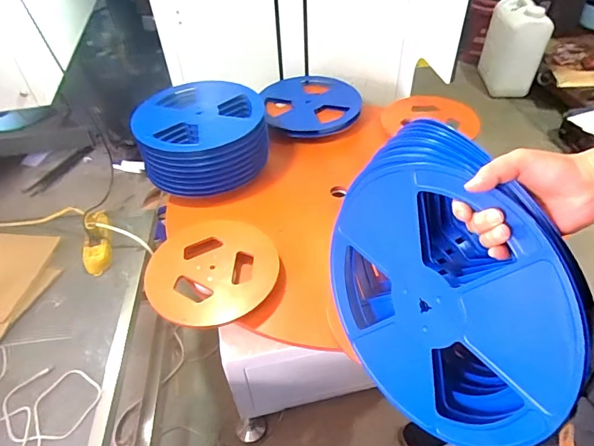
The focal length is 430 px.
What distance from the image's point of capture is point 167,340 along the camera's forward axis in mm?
1321

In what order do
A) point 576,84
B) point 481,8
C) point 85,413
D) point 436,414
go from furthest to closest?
point 481,8 > point 576,84 > point 85,413 > point 436,414

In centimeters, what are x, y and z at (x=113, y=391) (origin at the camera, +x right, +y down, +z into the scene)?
(-34.2, 31.4, 80.3)

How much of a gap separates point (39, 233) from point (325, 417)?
91.1 centimetres

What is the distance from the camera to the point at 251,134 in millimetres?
1015

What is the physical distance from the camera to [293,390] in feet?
3.394

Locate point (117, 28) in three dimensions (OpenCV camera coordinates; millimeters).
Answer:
(-934, -1015, 2242)

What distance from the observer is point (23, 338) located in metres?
0.893

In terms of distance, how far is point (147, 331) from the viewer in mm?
1332

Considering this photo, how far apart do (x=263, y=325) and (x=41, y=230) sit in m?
0.691

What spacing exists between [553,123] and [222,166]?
1.791 m

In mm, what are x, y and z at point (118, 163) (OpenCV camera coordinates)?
(-870, -290, 2097)

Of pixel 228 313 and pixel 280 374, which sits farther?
pixel 280 374

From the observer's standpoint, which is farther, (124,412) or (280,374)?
(124,412)

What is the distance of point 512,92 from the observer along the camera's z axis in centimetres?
238.3

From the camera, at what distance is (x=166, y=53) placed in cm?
149.0

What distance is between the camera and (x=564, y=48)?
2.212 meters

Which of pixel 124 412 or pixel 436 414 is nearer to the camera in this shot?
pixel 436 414

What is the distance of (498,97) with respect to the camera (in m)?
2.373

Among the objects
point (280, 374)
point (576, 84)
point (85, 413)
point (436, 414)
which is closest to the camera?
point (436, 414)

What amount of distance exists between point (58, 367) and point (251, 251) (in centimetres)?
44.3

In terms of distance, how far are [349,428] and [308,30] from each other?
48.92 inches

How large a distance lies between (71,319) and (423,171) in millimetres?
827
